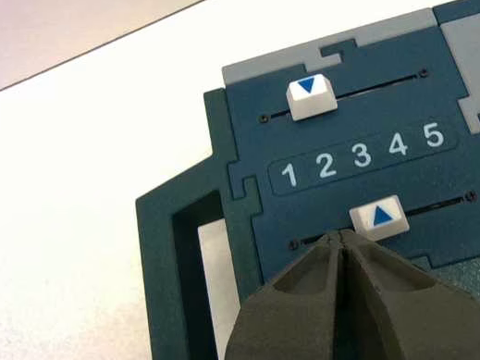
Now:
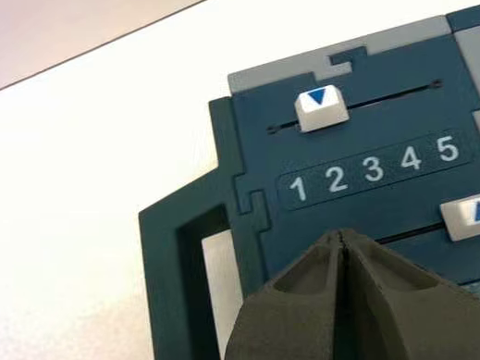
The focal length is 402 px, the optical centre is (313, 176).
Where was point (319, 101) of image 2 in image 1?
[308, 89]
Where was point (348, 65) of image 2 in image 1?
[338, 56]
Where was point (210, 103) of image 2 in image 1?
[205, 94]
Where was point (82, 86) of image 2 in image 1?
[84, 84]
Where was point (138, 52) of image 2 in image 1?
[138, 51]
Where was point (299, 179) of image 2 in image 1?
[290, 165]
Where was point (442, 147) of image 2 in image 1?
[428, 133]
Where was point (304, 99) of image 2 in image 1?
[294, 88]
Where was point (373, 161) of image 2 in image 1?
[361, 147]
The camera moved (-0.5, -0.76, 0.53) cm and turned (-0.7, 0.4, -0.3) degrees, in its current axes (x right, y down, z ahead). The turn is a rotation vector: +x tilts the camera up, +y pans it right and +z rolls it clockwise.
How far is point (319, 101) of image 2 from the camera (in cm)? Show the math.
Match in image 1: (308, 89)
Lens distortion: small
Without the rotation = (308, 89) rotated by (0.7, -0.4, 0.3) degrees = (306, 84)
Shift in y = 84 - 101 = -17 px
Pixels from centre = 84 - 176 = -92 px
Depth = (focal length · move down - pixels from centre · move ahead) / shift = (402 · (-0.76) - (-92) · 0.53) / (-17) = (-305.52 - (-48.76)) / (-17) = -256.76 / (-17) = 15.1 cm
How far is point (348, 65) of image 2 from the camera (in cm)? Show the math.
Match in image 1: (338, 56)
Lens distortion: small
Without the rotation = (338, 56) rotated by (0.7, -0.4, 0.3) degrees = (336, 51)
Shift in y = 51 - 65 = -14 px
Pixels from centre = 51 - 176 = -125 px
Depth = (focal length · move down - pixels from centre · move ahead) / shift = (402 · (-0.76) - (-125) · 0.53) / (-14) = (-305.52 - (-66.25)) / (-14) = -239.27 / (-14) = 17.1 cm
